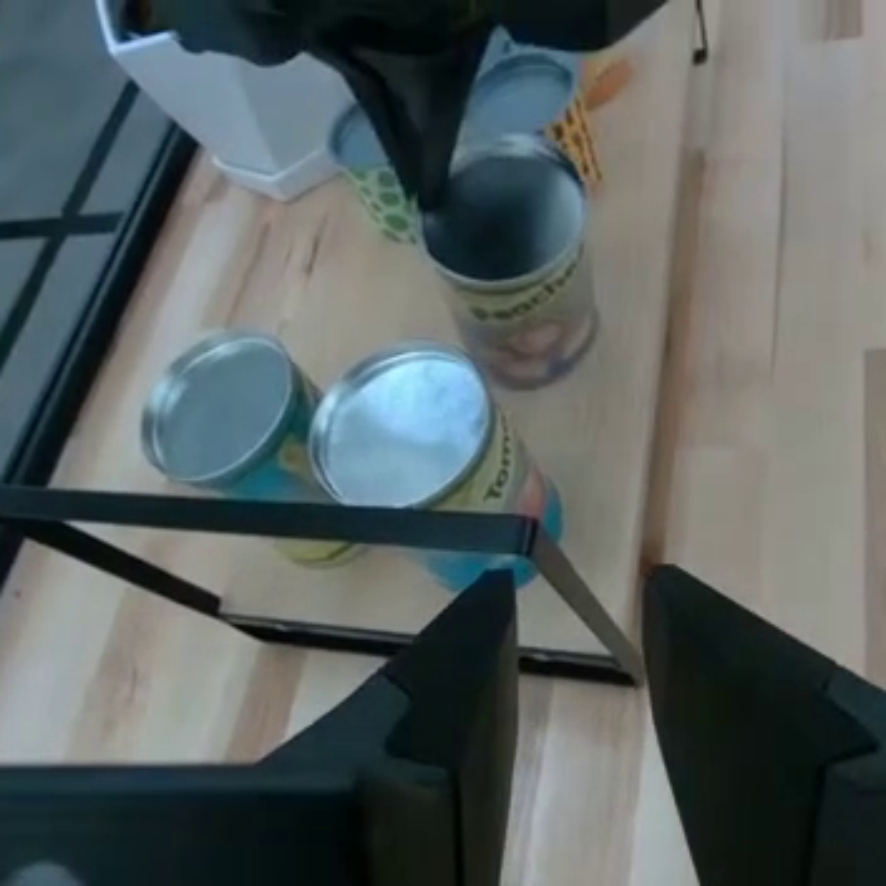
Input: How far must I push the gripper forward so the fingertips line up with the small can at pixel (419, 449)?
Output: 17.1 cm
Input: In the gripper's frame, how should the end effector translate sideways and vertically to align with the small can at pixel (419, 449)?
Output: Left by 3.9 cm; down by 3.7 cm
